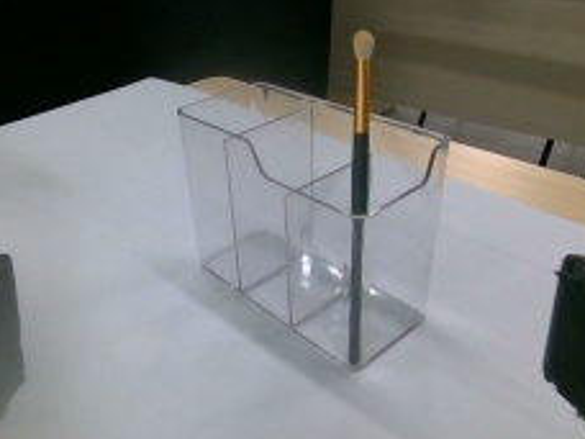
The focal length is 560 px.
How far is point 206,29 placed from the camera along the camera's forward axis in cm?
129.4

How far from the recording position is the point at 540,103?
1.456 metres

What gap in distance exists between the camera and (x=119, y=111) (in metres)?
0.587

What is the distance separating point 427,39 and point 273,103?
1397mm

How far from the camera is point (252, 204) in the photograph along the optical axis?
0.269 m

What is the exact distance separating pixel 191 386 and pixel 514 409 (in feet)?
0.466

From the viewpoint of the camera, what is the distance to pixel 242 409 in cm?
24.5

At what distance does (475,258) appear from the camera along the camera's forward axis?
1.112 ft

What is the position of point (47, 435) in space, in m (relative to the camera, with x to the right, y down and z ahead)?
(-0.108, 0.096, 0.233)

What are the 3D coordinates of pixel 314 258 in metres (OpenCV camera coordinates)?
(0.009, 0.017, 0.249)

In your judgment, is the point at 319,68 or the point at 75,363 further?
the point at 319,68

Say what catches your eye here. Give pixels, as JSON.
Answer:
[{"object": "clear organizer", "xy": [314, 222]}]

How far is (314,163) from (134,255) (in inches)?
5.21

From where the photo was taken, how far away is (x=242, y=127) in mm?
320

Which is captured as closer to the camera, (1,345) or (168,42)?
(1,345)

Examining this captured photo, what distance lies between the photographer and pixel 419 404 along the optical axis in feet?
0.812

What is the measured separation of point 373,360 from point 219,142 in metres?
0.128

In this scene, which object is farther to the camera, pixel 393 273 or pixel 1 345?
pixel 393 273
